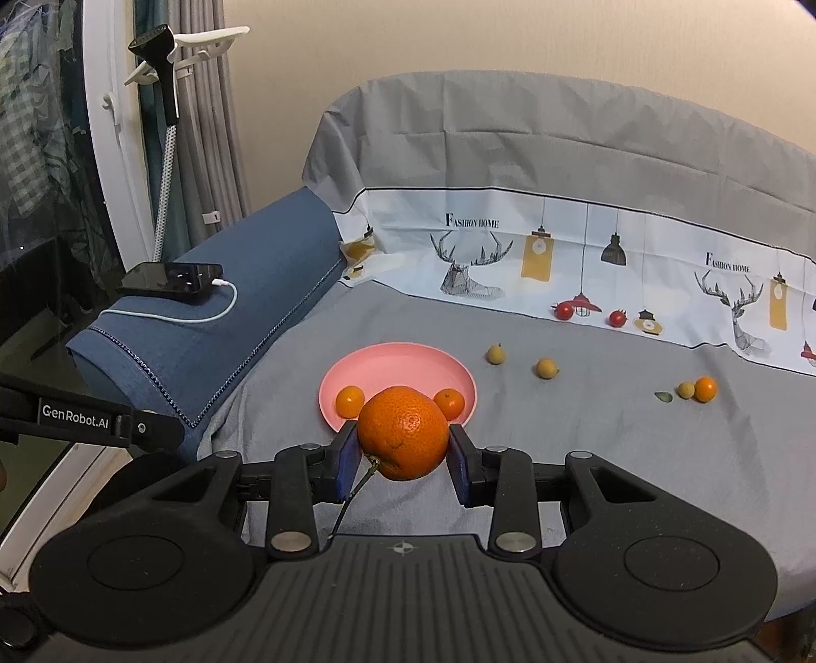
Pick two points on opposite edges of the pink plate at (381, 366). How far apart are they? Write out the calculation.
True span ~ 20.3 cm
Edge pixels: (319, 388), (474, 380)
Span in the image = sqrt((474 - 319)**2 + (388 - 380)**2) = 155 px
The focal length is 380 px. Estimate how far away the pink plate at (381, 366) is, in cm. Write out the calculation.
Distance = focal length * true span / span in the image = 380 * 20.3 / 155 = 49.8 cm
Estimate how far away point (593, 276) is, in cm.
71.4
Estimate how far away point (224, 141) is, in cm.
96.1
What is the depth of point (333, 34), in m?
0.78
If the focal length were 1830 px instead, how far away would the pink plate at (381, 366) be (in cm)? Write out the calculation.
Distance = focal length * true span / span in the image = 1830 * 20.3 / 155 = 239.7 cm
